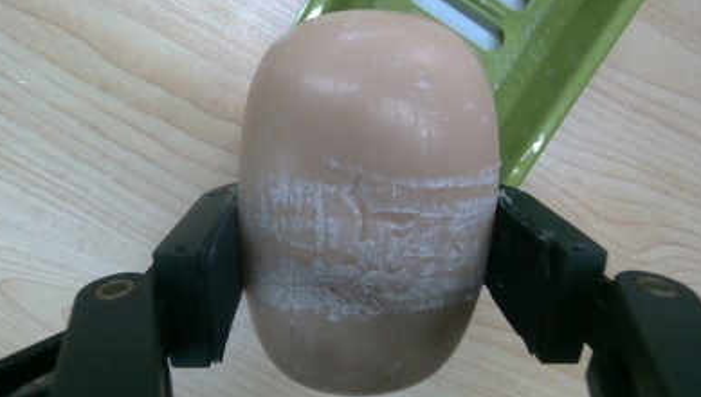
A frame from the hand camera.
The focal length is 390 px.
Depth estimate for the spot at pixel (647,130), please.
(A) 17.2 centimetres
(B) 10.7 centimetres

(A)

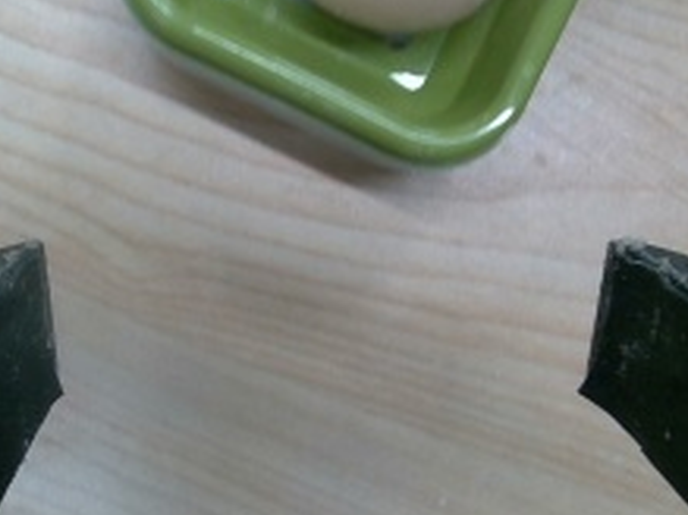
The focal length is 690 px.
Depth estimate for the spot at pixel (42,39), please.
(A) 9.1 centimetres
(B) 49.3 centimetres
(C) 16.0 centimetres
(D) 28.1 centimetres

(C)

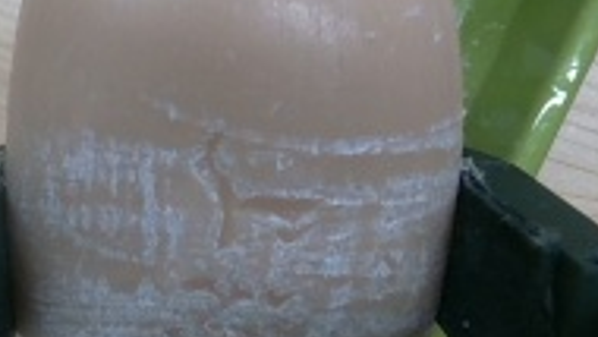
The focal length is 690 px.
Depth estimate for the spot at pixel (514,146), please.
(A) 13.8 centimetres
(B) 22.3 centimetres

(A)

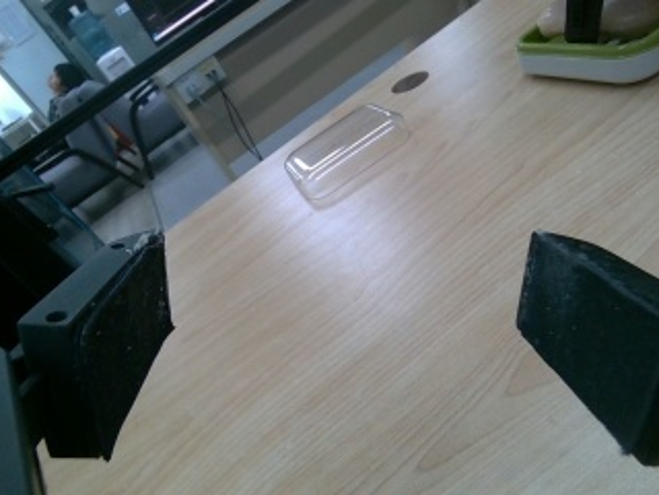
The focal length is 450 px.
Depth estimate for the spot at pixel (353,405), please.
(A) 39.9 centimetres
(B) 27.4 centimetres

(B)

